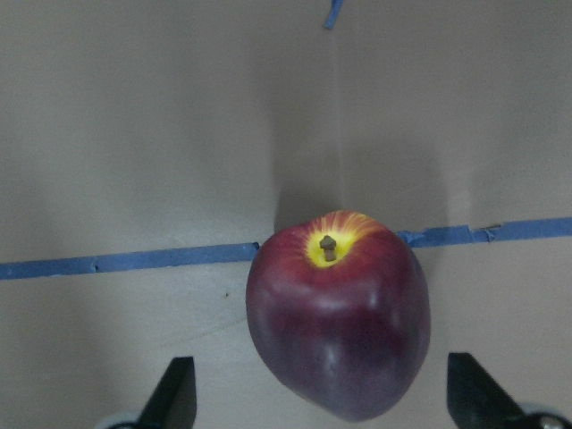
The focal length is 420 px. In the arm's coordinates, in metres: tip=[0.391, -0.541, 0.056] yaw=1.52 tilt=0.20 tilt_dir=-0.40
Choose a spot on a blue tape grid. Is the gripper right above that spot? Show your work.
Blue tape grid: pixel (547, 228)
Where the gripper would land: (318, 364)
Gap right in the image ≈ 0.108 m
Gap up in the image ≈ 0.037 m
Image right, in the arm's axes = (cos(yaw), sin(yaw)) = (cos(1.52), sin(1.52)) = (0.051, 0.999)
Image up, in the arm's axes = (-sin(yaw), cos(yaw)) = (-0.999, 0.051)
Move = gap right × image right + gap up × image up = 0.108 × (0.051, 0.999) + 0.037 × (-0.999, 0.051) = (-0.031, 0.110) m
Target = tip + move = (0.391, -0.541) + (-0.031, 0.110) = (0.360, -0.431) m
Length of the move = √((-0.031)² + 0.110²) = 0.114 m
Lined up (within 0.02 m)? 0.114 ≥ 0.02, so no
